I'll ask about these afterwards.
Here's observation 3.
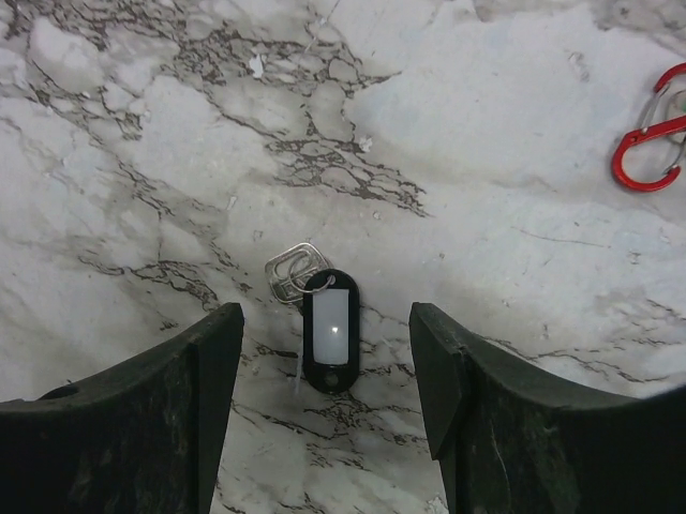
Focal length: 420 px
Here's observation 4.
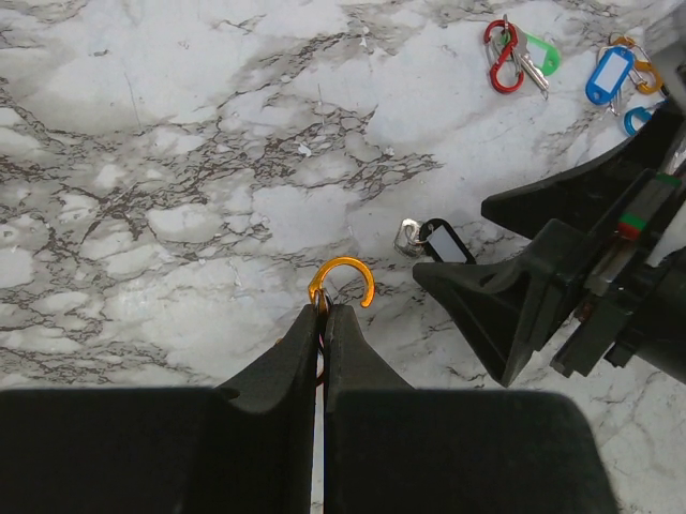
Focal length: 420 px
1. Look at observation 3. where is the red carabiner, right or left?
right
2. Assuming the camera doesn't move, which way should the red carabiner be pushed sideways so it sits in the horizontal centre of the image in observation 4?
left
